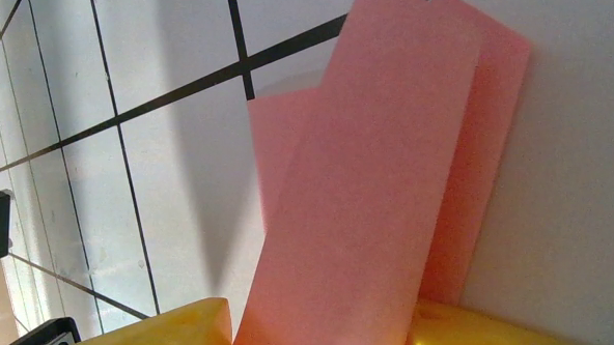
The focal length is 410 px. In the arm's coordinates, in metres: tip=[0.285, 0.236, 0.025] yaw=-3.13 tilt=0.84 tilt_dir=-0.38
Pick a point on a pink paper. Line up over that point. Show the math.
Pink paper: at (328, 315)
Spot straight below the gripper: (305, 318)
Gap right in the image ≈ 0.012 m
Gap up in the image ≈ 0.008 m
Image right, in the arm's axes = (cos(yaw), sin(yaw)) = (cos(-3.13), sin(-3.13)) = (-1.000, -0.012)
Image up, in the arm's axes = (-sin(yaw), cos(yaw)) = (0.012, -1.000)
Move = gap right × image right + gap up × image up = 0.012 × (-1.000, -0.012) + 0.008 × (0.012, -1.000) = (-0.012, -0.008) m
Goal = tip + move = (0.285, 0.236) + (-0.012, -0.008) = (0.273, 0.228) m
Length of the move = √((-0.012)² + (-0.008)²) = 0.014 m
Lined up before the move (within 0.02 m)? 0.014 < 0.02, so yes
